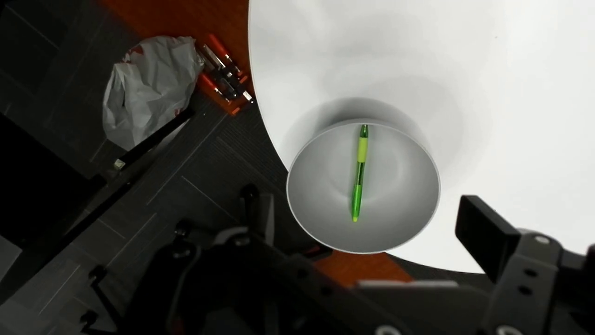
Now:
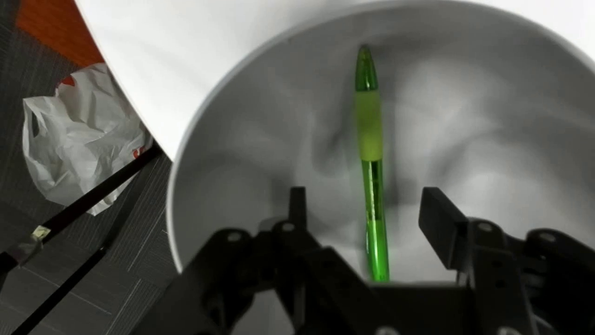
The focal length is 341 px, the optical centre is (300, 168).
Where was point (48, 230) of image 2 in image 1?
[124, 163]
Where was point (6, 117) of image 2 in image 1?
[66, 62]
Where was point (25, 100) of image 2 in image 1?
[115, 65]
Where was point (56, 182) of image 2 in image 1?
[116, 126]
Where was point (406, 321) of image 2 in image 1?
on the gripper
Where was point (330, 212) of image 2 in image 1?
[338, 178]
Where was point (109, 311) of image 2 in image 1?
[123, 236]
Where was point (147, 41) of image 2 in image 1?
[277, 97]
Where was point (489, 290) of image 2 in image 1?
on the gripper
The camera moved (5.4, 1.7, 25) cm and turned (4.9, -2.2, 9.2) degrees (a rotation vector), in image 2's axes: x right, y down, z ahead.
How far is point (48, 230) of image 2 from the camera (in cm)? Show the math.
Same point in image 1: (124, 163)
Lens distortion: small
With the camera's turn undone = (124, 163) rotated by (-4.9, 2.2, -9.2) degrees = (143, 219)
Shift in x = 143 - 48 = 95 px
Pixels from centre = 143 - 300 = -157 px
Depth = (focal length * move right - pixels from centre * move ahead) / shift = (341 * 5.4 - (-157) * 25) / 95 = (1841.4 - (-3925)) / 95 = 5766.4 / 95 = 60.7 cm
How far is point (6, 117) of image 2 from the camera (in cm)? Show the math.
Same point in image 1: (66, 62)
Lens distortion: small
With the camera's turn undone = (66, 62) rotated by (-4.9, 2.2, -9.2) degrees = (78, 131)
Shift in x = 78 - 6 = 72 px
Pixels from centre = 78 - 300 = -222 px
Depth = (focal length * move right - pixels from centre * move ahead) / shift = (341 * 5.4 - (-222) * 25) / 72 = (1841.4 - (-5550)) / 72 = 7391.4 / 72 = 102.7 cm
